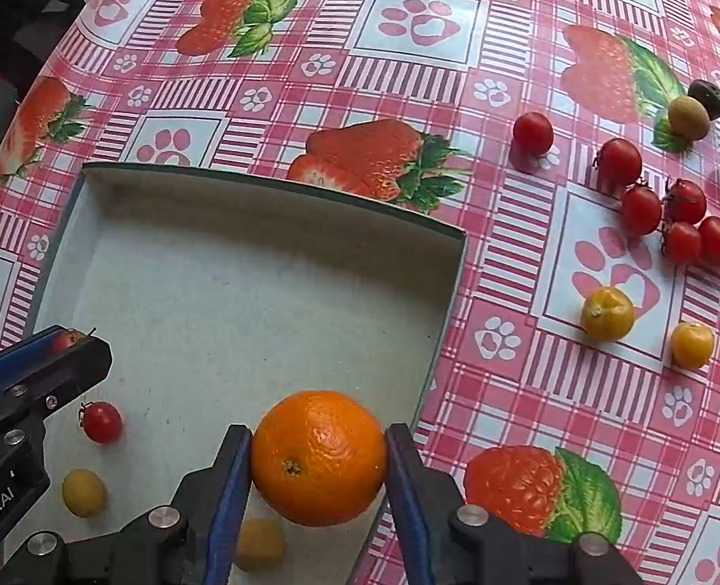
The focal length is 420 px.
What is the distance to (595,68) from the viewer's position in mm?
188

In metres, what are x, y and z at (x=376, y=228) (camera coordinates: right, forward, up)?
(0.007, 0.169, 0.026)

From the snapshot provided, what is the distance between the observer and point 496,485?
0.517 ft

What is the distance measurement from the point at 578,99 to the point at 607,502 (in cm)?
19.7

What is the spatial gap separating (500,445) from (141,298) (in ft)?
0.627

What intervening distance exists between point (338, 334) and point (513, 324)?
7.6 centimetres

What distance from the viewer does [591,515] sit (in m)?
0.146

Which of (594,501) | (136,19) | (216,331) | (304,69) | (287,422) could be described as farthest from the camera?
(136,19)

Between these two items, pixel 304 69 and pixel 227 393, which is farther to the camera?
pixel 304 69

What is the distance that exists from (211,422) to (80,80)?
0.870 feet

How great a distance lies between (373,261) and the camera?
0.598 ft

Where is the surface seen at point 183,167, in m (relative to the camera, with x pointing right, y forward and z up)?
(-0.081, 0.180, 0.060)

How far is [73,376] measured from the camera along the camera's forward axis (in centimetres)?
12.2

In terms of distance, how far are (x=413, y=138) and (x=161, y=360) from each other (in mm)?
168

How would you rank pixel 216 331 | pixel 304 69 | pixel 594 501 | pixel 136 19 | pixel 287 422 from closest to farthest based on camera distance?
pixel 287 422, pixel 594 501, pixel 216 331, pixel 304 69, pixel 136 19

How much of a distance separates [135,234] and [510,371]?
8.13 inches

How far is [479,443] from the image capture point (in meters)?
0.163

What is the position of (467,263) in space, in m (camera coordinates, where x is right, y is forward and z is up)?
(0.047, 0.180, 0.013)

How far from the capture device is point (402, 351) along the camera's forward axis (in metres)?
0.174

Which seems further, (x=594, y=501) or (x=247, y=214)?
(x=247, y=214)

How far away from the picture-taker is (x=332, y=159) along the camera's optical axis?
0.202 metres

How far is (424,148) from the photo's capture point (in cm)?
19.4

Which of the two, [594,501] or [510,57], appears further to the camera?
[510,57]
